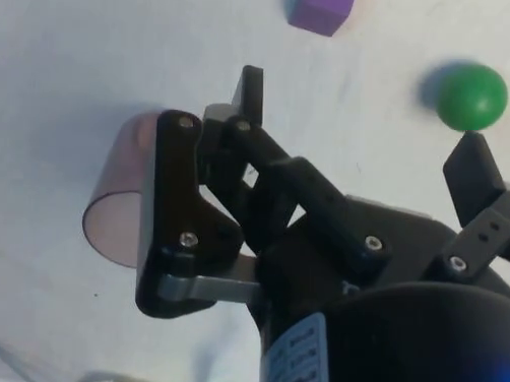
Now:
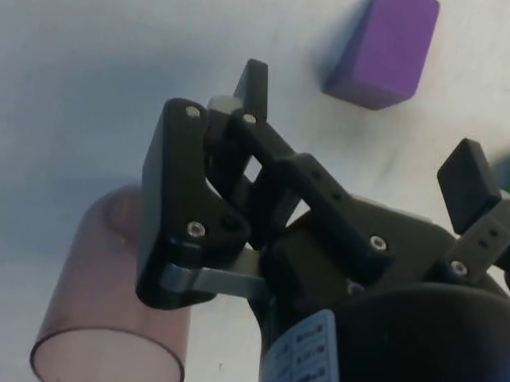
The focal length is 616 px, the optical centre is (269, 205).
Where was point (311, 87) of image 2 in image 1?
[280, 20]
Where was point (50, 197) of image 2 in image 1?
[91, 126]
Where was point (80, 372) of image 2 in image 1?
[118, 234]
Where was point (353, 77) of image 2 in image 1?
[302, 4]
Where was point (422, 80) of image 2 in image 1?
[360, 12]
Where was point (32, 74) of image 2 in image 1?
[76, 24]
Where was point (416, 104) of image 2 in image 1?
[358, 31]
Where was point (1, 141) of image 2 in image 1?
[54, 80]
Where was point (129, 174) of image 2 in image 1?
[149, 102]
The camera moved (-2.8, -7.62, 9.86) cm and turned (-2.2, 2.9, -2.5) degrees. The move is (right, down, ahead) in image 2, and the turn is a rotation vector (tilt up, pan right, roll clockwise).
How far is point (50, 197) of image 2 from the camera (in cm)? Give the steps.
Match in image 1: (91, 126)
Lens distortion: small
Without the rotation = (91, 126) rotated by (2.2, -2.9, 2.5) degrees = (60, 92)
Parallax in y = 92 - 197 = -105 px
Pixels from centre = 92 - 205 = -113 px
Depth = (focal length * move down - pixels from centre * move ahead) / parallax = (616 * (-7.62) - (-113) * 9.86) / (-105) = (-4693.92 - (-1114.18)) / (-105) = -3579.74 / (-105) = 34.1 cm
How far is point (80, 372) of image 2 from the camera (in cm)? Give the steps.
Match in image 1: (118, 234)
Lens distortion: small
Without the rotation = (118, 234) rotated by (2.2, -2.9, 2.5) degrees = (84, 203)
Parallax in y = 203 - 372 = -169 px
Pixels from centre = 203 - 205 = -2 px
Depth = (focal length * move down - pixels from centre * move ahead) / parallax = (616 * (-7.62) - (-2) * 9.86) / (-169) = (-4693.92 - (-19.72)) / (-169) = -4674.2 / (-169) = 27.7 cm
